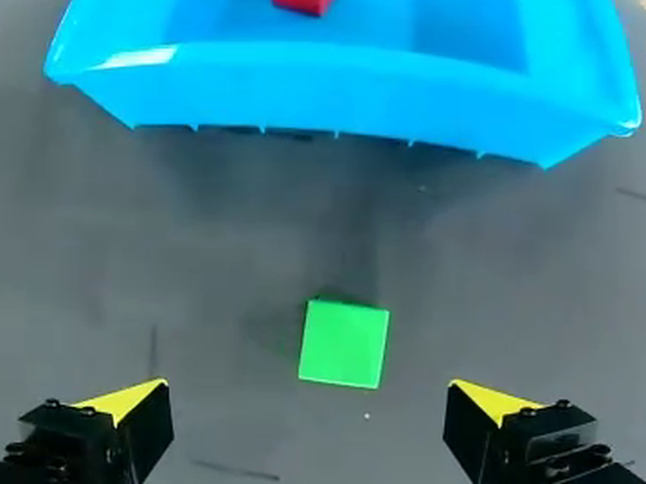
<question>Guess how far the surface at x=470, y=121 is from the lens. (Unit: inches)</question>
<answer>approx. 5.3in</answer>
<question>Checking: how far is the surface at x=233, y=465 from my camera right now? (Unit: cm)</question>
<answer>approx. 15.5cm</answer>
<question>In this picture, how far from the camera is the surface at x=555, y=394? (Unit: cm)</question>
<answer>approx. 15.4cm</answer>
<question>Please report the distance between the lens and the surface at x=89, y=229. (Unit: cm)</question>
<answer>approx. 17.2cm</answer>
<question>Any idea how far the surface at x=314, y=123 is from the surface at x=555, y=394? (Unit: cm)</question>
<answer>approx. 17.5cm</answer>
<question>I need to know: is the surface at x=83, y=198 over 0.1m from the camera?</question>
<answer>yes</answer>
